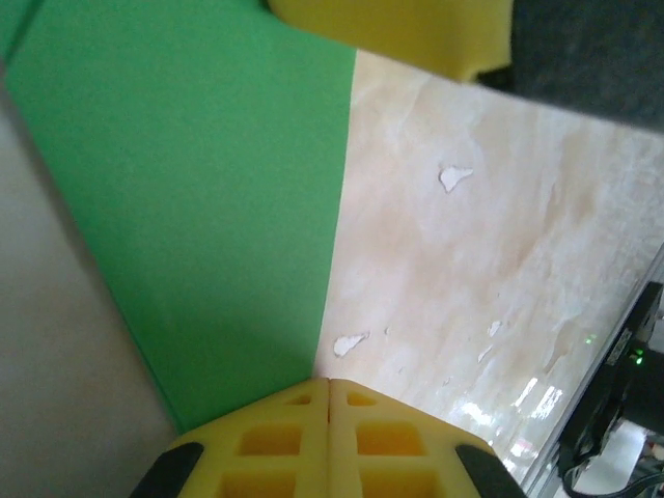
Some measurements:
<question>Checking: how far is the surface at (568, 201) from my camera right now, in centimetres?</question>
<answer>Roughly 17 cm from the viewpoint.</answer>
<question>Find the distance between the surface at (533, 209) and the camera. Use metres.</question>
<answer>0.15 m.</answer>
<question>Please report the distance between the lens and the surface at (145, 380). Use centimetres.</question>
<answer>About 6 cm.</answer>
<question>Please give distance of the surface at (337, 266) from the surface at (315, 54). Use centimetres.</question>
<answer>Around 4 cm, point to point.</answer>
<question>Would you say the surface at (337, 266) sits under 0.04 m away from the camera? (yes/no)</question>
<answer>No</answer>
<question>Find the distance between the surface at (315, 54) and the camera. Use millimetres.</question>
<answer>Maybe 70 mm.</answer>
